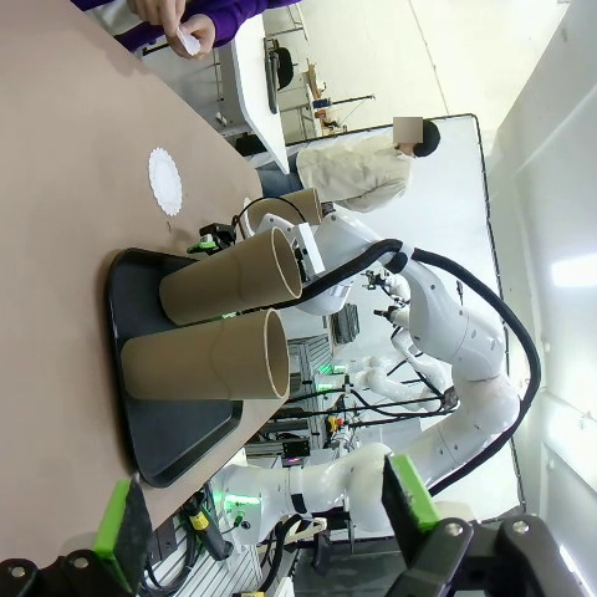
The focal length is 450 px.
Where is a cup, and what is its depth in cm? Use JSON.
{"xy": [234, 357], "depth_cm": 38.3}
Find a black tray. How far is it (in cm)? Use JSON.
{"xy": [168, 434], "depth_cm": 50.8}
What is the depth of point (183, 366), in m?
0.402
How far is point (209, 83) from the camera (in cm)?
316.9
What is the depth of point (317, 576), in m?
3.103
